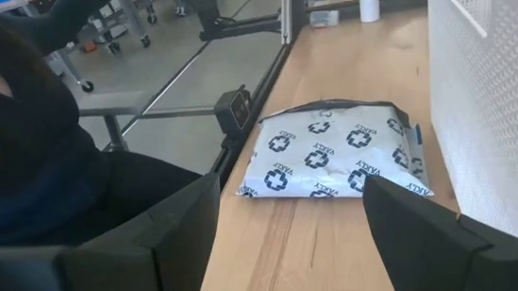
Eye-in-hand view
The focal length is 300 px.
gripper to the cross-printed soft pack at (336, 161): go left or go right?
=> Right, no doubt.
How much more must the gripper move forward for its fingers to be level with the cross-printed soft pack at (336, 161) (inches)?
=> The cross-printed soft pack at (336, 161): 7.0 inches.
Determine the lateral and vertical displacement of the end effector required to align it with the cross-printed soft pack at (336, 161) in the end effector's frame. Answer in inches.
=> Shift 2.4 inches right and 2.7 inches down.
